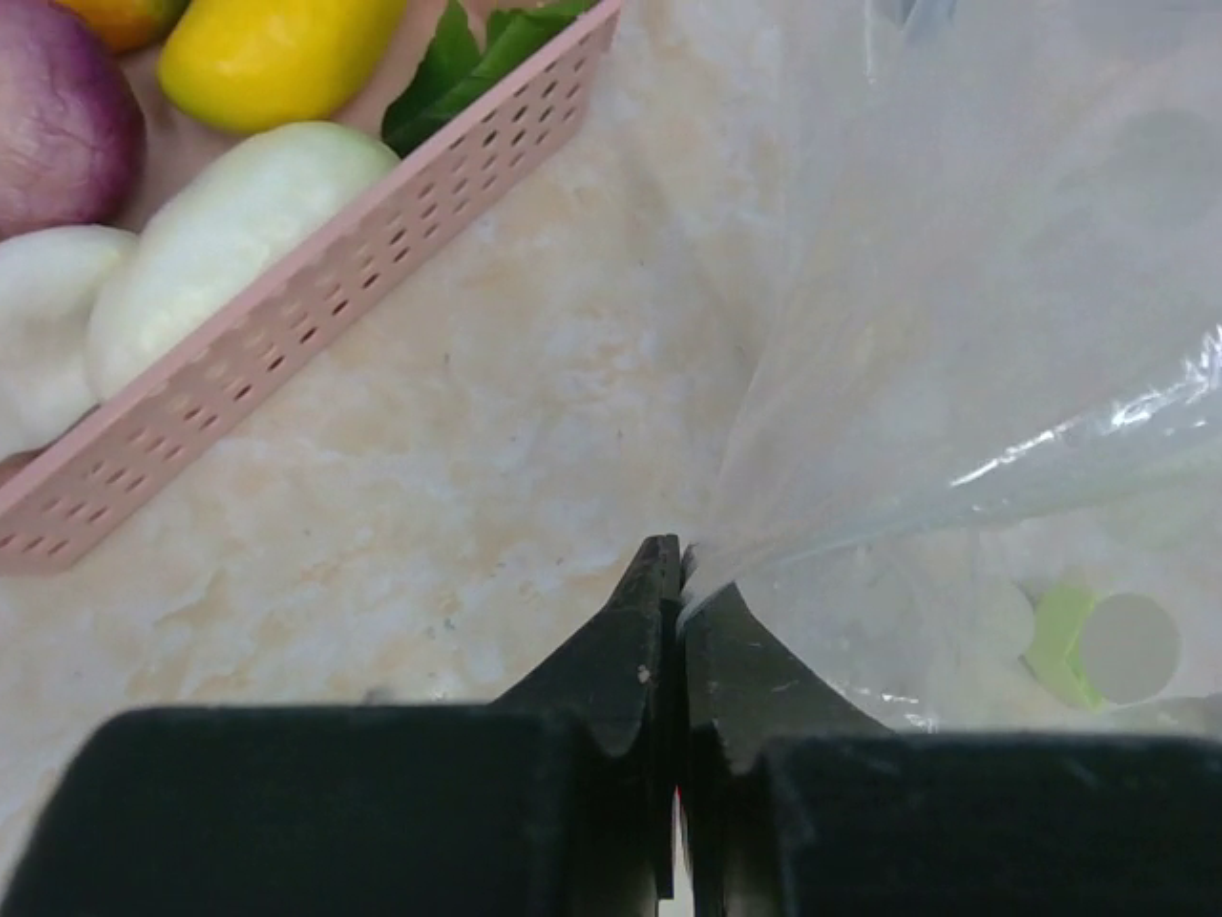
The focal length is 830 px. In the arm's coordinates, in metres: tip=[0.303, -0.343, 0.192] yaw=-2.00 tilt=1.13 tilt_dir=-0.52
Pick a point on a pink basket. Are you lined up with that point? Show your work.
Pink basket: pixel (6, 535)
Spot straight below the gripper: (587, 623)
Error right in the image ≈ -0.171 m
Error up in the image ≈ 0.018 m
Image right, in the arm's axes = (cos(yaw), sin(yaw)) = (cos(-2.00), sin(-2.00)) = (-0.416, -0.909)
Image up, in the arm's axes = (-sin(yaw), cos(yaw)) = (0.909, -0.416)
Move = error right × image right + error up × image up = -0.171 × (-0.416, -0.909) + 0.018 × (0.909, -0.416) = (0.087, 0.148) m
Goal = tip + move = (0.303, -0.343) + (0.087, 0.148) = (0.390, -0.195) m
Distance to move = √(0.087² + 0.148²) = 0.172 m
Lined up (within 0.02 m)? 0.172 ≥ 0.02, so no
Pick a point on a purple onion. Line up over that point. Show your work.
Purple onion: pixel (21, 115)
Spot straight below the gripper: (587, 623)
Error right in the image ≈ -0.186 m
Error up in the image ≈ 0.145 m
Image right, in the arm's axes = (cos(yaw), sin(yaw)) = (cos(-2.00), sin(-2.00)) = (-0.416, -0.909)
Image up, in the arm's axes = (-sin(yaw), cos(yaw)) = (0.909, -0.416)
Move = error right × image right + error up × image up = -0.186 × (-0.416, -0.909) + 0.145 × (0.909, -0.416) = (0.209, 0.109) m
Goal = tip + move = (0.303, -0.343) + (0.209, 0.109) = (0.512, -0.234) m
Distance to move = √(0.209² + 0.109²) = 0.236 m
Already lined up (within 0.02 m)? 0.236 ≥ 0.02, so no
